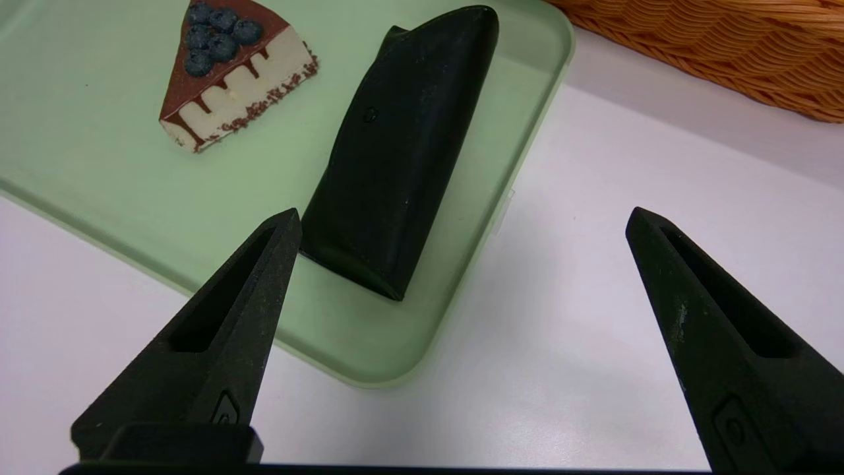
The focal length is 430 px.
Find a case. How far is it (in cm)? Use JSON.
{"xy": [401, 144], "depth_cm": 22.5}
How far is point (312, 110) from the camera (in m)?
0.28
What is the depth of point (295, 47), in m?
0.26
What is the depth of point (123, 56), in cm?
29.6
